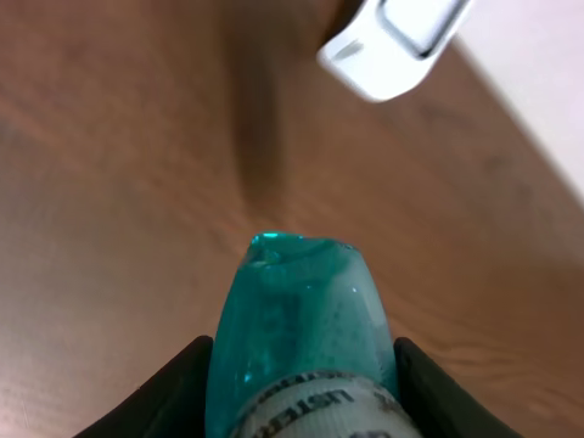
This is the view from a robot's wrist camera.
<question>The spot at column 38, row 163 is how far from the camera? Measure in mm. Reply in plain English.</question>
<answer>Somewhere near 268mm.</answer>
<question>Is the distance from the camera to the spot at column 316, row 139 greater than the distance to the spot at column 79, row 332?</question>
<answer>yes</answer>
<question>How far from the camera would you say the spot at column 219, row 215 is? Measure in mm. Reply in plain English.</question>
<answer>335mm.</answer>
<question>Would you say the spot at column 237, row 127 sits under 600mm away from the camera?</question>
<answer>yes</answer>
<question>Compute the depth of the spot at column 198, row 23 in camera coordinates. Measure in mm. Reply in plain English.</question>
<answer>The camera is 315mm from the spot at column 198, row 23.</answer>
<question>Q: distance between the spot at column 219, row 215 and the spot at column 237, row 127? Measure in mm. Reply in plain English.</question>
<answer>~77mm</answer>
